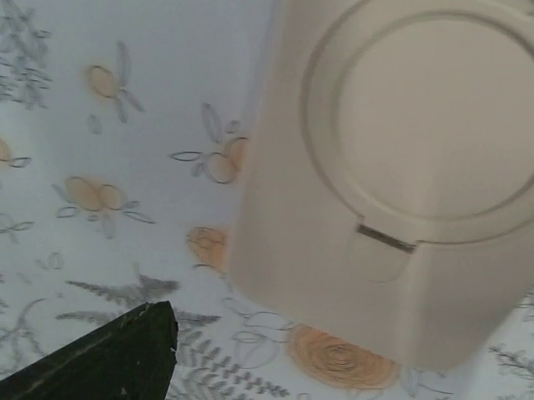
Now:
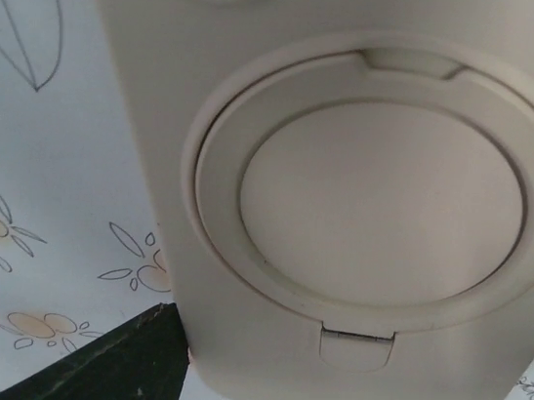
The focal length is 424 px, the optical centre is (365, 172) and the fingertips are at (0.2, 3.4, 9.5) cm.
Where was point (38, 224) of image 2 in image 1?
[145, 93]
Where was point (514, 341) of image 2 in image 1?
[506, 278]
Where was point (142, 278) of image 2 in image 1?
[208, 165]
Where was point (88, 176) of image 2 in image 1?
[209, 56]
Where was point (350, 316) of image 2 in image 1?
[388, 215]
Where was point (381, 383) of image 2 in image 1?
[390, 297]
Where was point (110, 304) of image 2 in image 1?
[167, 187]
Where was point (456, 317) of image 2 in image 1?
[475, 236]
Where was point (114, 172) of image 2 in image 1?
[232, 57]
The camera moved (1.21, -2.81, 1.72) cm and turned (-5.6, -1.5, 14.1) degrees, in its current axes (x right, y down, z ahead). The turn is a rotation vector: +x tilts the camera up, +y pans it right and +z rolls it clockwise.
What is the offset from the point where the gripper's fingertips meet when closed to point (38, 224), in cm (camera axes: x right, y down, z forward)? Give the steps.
Same point in image 1: (145, 93)
Lens distortion: small
With the camera's turn undone = (145, 93) rotated by (5.6, 1.5, -14.1) degrees = (138, 106)
Parallax in y = 106 - 224 = -118 px
Pixels from centre = 106 - 172 = -66 px
Depth = (focal length × move down - pixels from centre × move ahead) / parallax = (424 × (-2.81) - (-66) × 1.72) / (-118) = (-1191.44 - (-113.52)) / (-118) = -1077.92 / (-118) = 9.1 cm
Right of the camera = (x - centre x) × depth / focal length = (38 - 365) × 9.1 / 424 = -7.0 cm
Down from the camera = (y - centre y) × depth / focal length = (224 - 172) × 9.1 / 424 = 1.1 cm
Offset = (right, down, depth) - fingertips = (-7.0, 1.1, 9.1) - (0.2, 3.4, 9.5) = (-7.2, -2.3, -0.4) cm
Would closing now pinch that exact spot? no
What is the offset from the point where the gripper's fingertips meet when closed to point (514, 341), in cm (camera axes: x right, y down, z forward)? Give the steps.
Same point in image 1: (506, 278)
Lens distortion: small
With the camera's turn undone = (506, 278) rotated by (5.6, 1.5, -14.1) degrees = (533, 198)
Parallax in y = 198 - 341 = -143 px
Pixels from centre = 198 - 172 = 26 px
Depth = (focal length × move down - pixels from centre × move ahead) / parallax = (424 × (-2.81) - 26 × 1.72) / (-143) = (-1191.44 - 44.72) / (-143) = -1236.16 / (-143) = 8.6 cm
Right of the camera = (x - centre x) × depth / focal length = (514 - 365) × 8.6 / 424 = 3.0 cm
Down from the camera = (y - centre y) × depth / focal length = (341 - 172) × 8.6 / 424 = 3.4 cm
Offset = (right, down, depth) - fingertips = (3.0, 3.4, 8.6) - (0.2, 3.4, 9.5) = (2.8, 0.0, -0.9) cm
Would closing now pinch that exact spot? maybe
